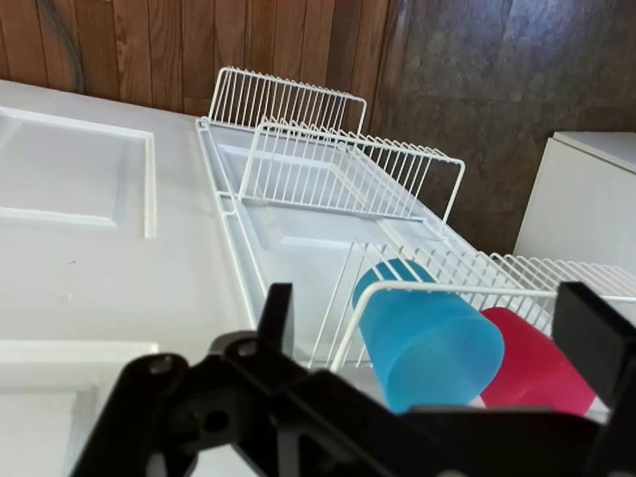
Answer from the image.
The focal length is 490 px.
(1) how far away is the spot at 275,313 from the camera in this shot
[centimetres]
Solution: 13.4 cm
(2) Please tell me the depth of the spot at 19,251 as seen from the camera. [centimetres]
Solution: 43.4 cm
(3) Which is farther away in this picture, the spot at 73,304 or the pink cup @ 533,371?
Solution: The spot at 73,304
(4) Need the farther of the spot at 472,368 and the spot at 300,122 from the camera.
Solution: The spot at 300,122
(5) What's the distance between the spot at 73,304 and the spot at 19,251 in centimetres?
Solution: 9.7 cm
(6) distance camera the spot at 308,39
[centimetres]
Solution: 97.4 cm
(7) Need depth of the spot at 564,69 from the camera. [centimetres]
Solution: 113.9 cm
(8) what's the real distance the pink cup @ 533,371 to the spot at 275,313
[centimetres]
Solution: 24.5 cm
